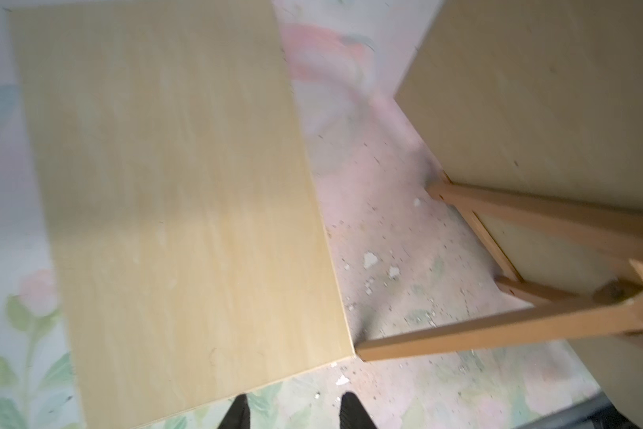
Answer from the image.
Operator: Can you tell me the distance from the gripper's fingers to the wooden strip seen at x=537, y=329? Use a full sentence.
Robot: Right now, the wooden strip seen at x=537, y=329 is 18.6 centimetres from the gripper tips.
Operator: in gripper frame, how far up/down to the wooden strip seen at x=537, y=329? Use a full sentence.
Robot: For the arm to point straight at the wooden strip seen at x=537, y=329, its up/down shift in the gripper's own frame is 4.0 centimetres down.
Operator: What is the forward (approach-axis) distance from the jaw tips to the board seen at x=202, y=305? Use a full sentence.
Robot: Projected onto the approach axis, the distance from the fingertips to the board seen at x=202, y=305 comes to 17.7 centimetres.
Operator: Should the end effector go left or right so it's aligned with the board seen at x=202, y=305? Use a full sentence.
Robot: Measured against the claw, the board seen at x=202, y=305 lies left.
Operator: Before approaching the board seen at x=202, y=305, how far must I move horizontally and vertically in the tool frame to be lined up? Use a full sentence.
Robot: In the tool frame, pointing the fingers straight at the board seen at x=202, y=305 calls for a shift of 10.5 centimetres left and 10.3 centimetres down.
